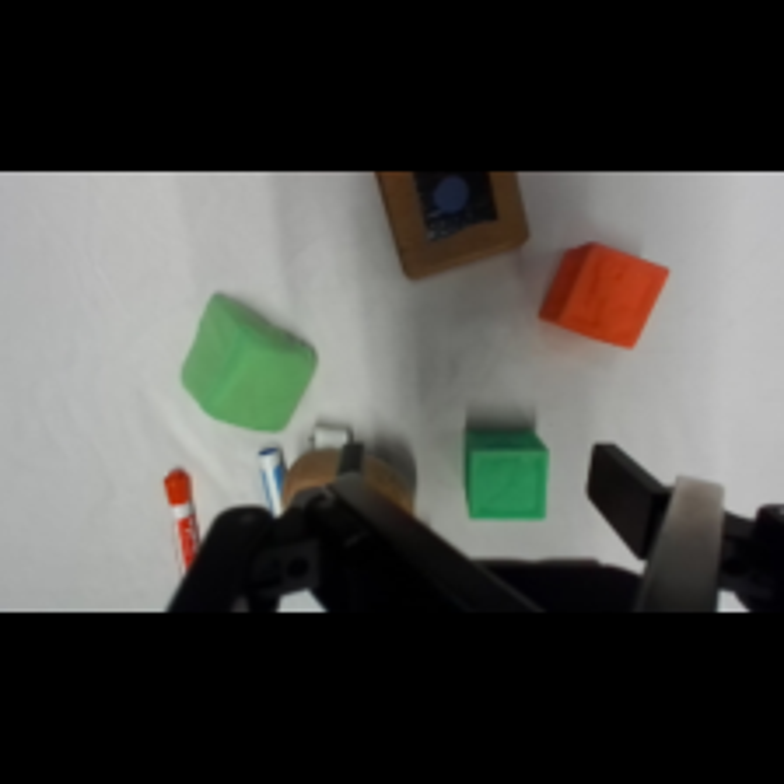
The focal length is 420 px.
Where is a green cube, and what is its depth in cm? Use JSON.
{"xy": [239, 369], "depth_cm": 30.8}
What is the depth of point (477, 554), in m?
0.377
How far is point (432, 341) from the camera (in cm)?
34.0
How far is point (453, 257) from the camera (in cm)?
29.1
